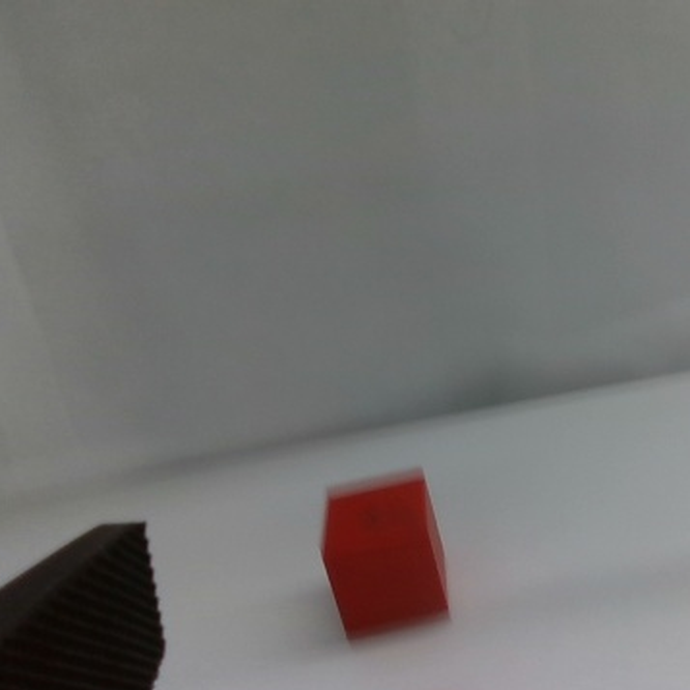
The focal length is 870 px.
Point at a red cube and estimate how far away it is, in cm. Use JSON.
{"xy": [389, 553], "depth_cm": 39.7}
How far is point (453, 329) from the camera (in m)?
0.590
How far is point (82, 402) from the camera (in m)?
0.602
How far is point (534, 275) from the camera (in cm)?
58.0
